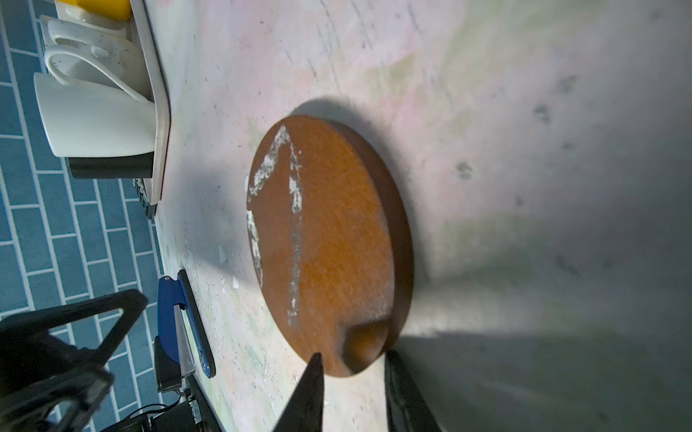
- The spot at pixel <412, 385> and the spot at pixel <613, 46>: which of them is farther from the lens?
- the spot at pixel <412, 385>
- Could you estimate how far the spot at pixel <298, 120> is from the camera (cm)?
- 9.9 cm
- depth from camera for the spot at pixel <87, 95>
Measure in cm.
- 27.0 cm
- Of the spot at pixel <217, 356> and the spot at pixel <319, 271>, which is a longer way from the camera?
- the spot at pixel <217, 356>
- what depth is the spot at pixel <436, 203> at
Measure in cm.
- 7.3 cm
